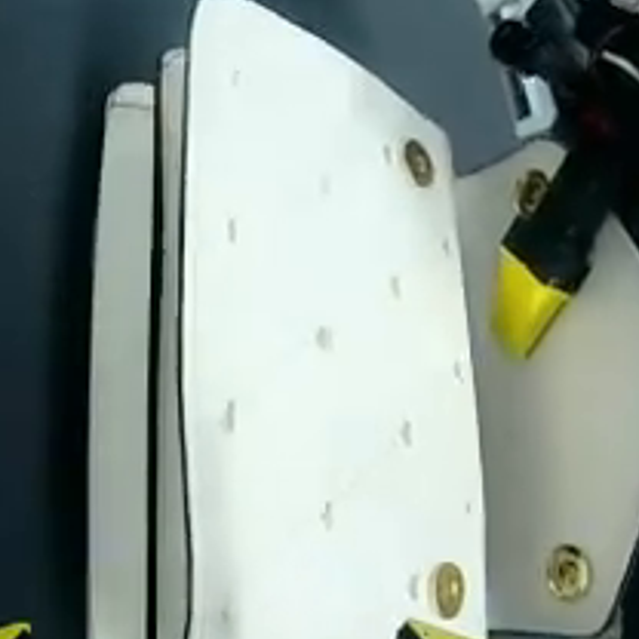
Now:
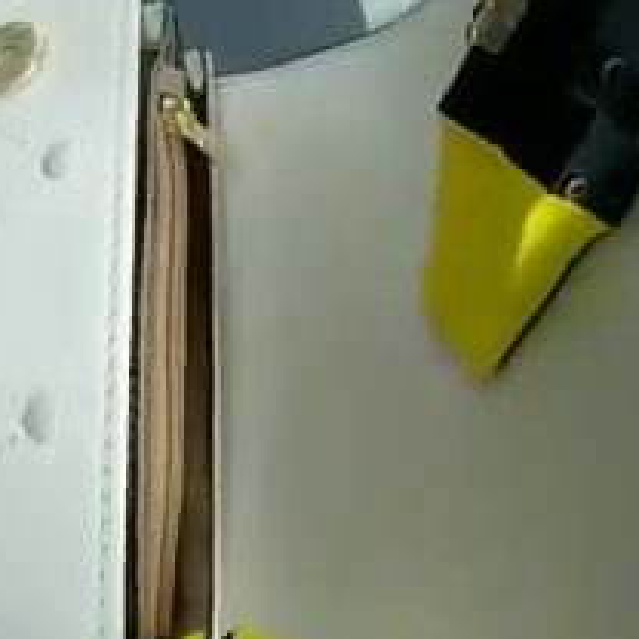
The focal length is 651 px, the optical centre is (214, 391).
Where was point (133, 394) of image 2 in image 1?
moved
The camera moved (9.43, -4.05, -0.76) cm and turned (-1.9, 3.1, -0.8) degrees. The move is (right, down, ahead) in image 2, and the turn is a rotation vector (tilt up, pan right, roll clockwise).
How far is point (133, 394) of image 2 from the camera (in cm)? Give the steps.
In image 1: it moved, so can't triangulate
Depth by eye ≈ 10.7 cm
